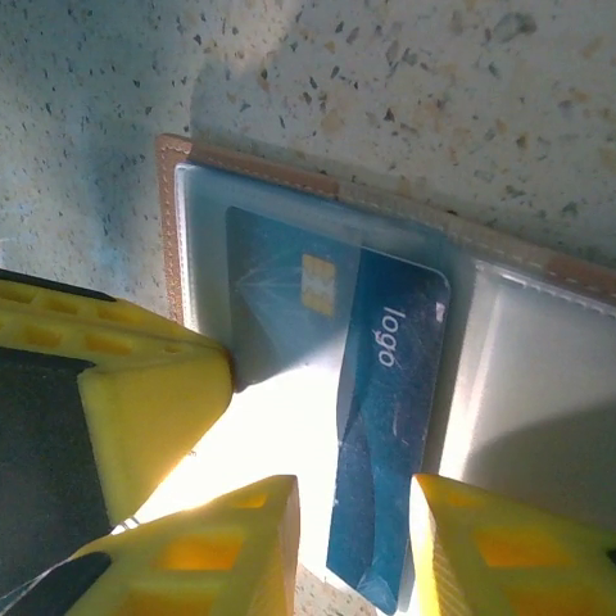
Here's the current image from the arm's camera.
Compared with the jaws, is the holder seen at (603,399) on the left or the right? Tell me briefly.
Answer:
Right, no doubt.
